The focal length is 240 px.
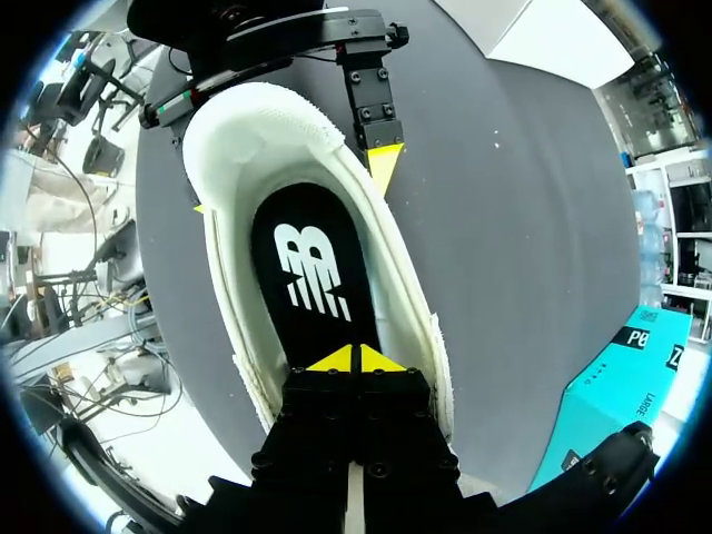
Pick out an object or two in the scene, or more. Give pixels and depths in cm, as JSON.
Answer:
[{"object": "black insole", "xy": [317, 277], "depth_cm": 12.2}]

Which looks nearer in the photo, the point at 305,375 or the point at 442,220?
the point at 305,375

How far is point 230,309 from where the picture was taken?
0.270 ft

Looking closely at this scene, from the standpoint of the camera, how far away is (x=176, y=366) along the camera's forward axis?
164mm

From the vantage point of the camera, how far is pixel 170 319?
162 millimetres

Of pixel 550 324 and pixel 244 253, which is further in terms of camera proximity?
pixel 550 324

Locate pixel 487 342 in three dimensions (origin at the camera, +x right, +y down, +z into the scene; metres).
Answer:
(0.109, 0.067, 0.169)

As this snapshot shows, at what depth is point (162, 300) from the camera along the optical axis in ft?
0.527

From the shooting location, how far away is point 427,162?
6.37 inches

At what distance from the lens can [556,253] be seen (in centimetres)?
16.8

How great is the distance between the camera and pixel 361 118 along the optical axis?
0.337ft

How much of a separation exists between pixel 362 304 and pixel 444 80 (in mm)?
209

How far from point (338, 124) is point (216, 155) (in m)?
0.126

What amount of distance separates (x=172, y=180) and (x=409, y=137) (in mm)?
209

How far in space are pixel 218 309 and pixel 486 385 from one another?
0.789ft

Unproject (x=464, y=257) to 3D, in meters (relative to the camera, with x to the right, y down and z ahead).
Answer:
(0.080, -0.004, 0.165)

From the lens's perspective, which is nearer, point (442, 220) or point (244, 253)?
point (244, 253)

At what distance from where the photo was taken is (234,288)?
0.084 m
